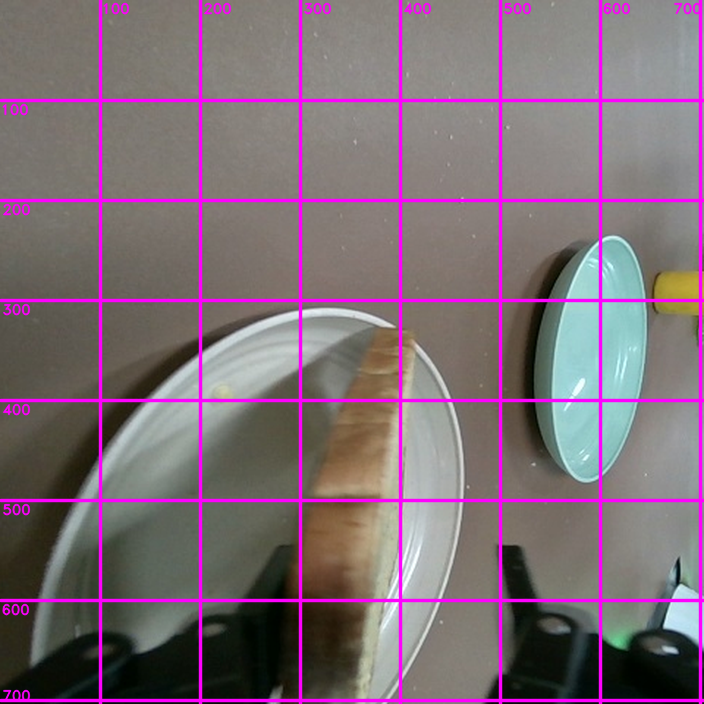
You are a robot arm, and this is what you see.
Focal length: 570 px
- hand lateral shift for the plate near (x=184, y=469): left 8 centimeters
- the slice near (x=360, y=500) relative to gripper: left 1 centimeter, then up 3 centimeters, then back 3 centimeters
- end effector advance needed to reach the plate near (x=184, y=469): 4 centimeters
